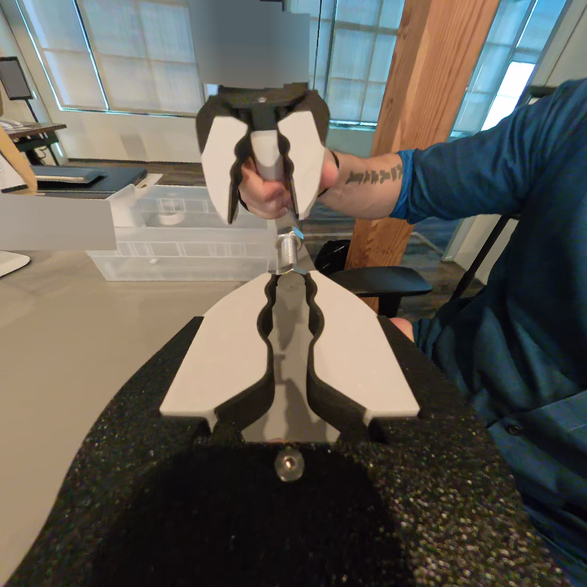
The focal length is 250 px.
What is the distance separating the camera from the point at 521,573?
0.038 m

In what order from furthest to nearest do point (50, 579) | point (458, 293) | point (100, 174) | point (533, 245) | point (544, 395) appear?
point (458, 293) > point (100, 174) > point (533, 245) > point (544, 395) > point (50, 579)

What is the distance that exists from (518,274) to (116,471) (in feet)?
1.429

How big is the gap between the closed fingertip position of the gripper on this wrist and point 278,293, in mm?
265

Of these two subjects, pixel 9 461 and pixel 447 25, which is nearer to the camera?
pixel 9 461

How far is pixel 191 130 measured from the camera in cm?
421.3

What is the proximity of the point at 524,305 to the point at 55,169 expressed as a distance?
3.005 ft

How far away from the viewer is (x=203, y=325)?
0.089 meters

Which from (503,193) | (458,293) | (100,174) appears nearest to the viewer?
(503,193)

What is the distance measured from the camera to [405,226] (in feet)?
3.017

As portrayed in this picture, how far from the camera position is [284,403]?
261 millimetres

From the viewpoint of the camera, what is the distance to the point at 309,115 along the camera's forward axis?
18.1 centimetres

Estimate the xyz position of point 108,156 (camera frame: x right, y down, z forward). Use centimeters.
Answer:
(-318.0, -236.5, 423.8)

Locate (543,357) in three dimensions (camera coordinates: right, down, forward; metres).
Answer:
(0.289, 0.074, 0.285)

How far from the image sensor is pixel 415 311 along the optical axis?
62.08 inches

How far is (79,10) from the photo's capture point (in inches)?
132.03

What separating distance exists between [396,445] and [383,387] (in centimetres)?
1.5

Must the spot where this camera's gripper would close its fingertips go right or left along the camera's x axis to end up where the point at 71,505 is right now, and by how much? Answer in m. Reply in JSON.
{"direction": "left", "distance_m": 0.041}

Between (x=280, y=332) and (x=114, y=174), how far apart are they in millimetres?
612

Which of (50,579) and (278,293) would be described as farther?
(278,293)

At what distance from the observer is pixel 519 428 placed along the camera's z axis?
271mm

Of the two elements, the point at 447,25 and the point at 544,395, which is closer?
the point at 544,395

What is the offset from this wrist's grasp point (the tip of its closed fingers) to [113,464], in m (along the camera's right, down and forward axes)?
(-0.037, 0.046, -0.091)

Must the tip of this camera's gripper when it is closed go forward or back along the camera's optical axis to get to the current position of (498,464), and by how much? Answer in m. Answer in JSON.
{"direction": "back", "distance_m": 0.091}

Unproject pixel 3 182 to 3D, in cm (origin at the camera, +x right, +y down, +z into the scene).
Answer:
(-42.4, -16.3, 36.1)

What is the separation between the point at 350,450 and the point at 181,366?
52 mm

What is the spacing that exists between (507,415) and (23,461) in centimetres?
47.9
